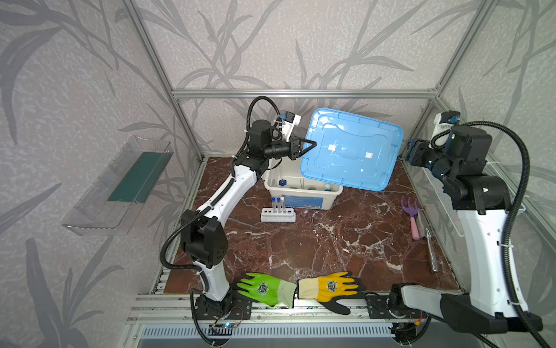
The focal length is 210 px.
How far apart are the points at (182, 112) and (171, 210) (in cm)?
47.6
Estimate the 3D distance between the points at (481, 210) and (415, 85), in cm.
77.8
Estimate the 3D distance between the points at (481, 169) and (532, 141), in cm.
37.1
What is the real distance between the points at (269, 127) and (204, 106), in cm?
59.0
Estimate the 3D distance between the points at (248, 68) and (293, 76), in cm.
19.8
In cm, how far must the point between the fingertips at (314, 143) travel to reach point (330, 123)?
8.5
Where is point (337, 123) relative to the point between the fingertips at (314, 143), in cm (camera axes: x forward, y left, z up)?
-1.4, -7.8, 6.6
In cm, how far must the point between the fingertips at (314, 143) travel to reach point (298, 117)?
11.2
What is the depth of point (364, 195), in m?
1.071
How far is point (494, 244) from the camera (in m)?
0.376
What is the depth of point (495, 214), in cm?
38.4
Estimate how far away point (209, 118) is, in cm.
109.5
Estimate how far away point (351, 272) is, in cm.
83.7
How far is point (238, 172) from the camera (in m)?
0.584
